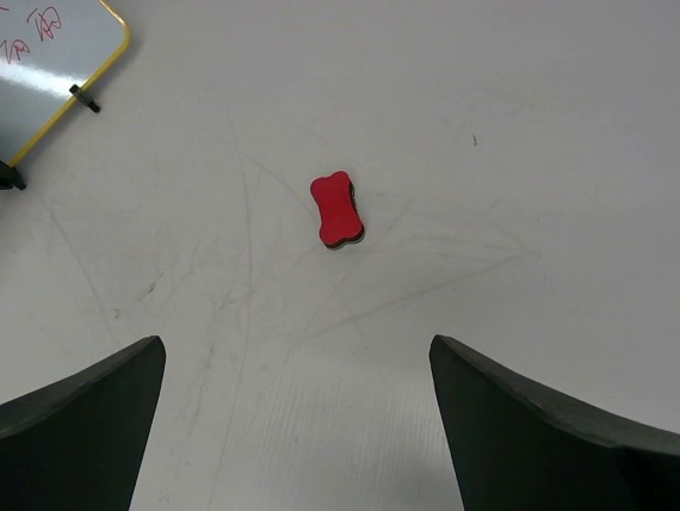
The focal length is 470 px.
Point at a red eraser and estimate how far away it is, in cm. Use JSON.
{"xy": [341, 227], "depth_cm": 42.0}
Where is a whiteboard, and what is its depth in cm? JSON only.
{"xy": [0, 62], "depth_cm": 59.4}
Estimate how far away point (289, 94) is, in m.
0.514
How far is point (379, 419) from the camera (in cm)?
37.1
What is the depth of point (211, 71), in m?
0.571
